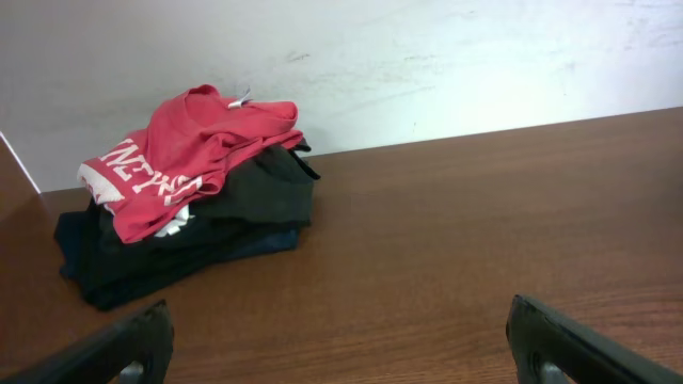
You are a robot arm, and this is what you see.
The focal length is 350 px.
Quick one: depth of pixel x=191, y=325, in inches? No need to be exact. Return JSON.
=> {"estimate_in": 13}
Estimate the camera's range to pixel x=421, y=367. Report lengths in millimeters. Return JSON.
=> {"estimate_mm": 260}
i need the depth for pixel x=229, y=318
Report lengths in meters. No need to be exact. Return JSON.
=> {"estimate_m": 0.33}
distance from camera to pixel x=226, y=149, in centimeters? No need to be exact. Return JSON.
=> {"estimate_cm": 39}
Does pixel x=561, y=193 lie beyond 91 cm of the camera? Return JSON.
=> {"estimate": false}
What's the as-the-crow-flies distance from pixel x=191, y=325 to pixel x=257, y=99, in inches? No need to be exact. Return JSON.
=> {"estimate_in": 15}
